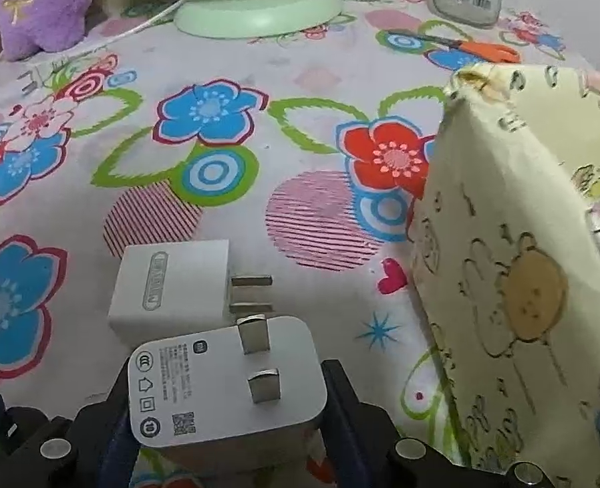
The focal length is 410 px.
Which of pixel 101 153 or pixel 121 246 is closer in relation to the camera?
pixel 121 246

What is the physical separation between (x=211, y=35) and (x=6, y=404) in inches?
13.06

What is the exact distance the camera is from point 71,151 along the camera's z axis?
0.240 m

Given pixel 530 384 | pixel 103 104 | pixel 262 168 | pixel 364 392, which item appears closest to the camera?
pixel 530 384

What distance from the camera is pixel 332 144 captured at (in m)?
0.231

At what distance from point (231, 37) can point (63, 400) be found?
1.038ft

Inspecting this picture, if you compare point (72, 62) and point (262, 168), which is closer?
point (262, 168)

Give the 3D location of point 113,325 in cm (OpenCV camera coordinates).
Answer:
(-6.9, 3.1, 14.0)

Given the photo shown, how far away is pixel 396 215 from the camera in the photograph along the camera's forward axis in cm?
19.8

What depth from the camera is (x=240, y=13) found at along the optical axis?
1.070 feet

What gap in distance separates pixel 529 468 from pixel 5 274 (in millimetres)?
237

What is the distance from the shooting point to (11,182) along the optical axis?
22.5 centimetres

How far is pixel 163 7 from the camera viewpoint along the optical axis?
408mm

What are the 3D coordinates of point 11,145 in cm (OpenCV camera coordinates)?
(-21.8, -8.1, 25.3)

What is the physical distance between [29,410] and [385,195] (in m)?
0.186

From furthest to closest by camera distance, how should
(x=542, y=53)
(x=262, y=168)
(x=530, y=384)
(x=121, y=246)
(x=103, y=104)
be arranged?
(x=542, y=53) → (x=103, y=104) → (x=262, y=168) → (x=121, y=246) → (x=530, y=384)

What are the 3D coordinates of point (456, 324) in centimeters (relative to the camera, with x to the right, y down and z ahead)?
(5.1, 2.5, 12.5)

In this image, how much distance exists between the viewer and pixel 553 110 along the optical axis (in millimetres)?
110

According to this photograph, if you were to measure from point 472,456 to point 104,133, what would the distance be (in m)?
0.275

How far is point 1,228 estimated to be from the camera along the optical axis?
19.9 cm

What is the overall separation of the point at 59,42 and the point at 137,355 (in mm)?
420

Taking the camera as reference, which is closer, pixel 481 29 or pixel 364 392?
pixel 364 392

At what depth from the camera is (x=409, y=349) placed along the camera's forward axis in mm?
156
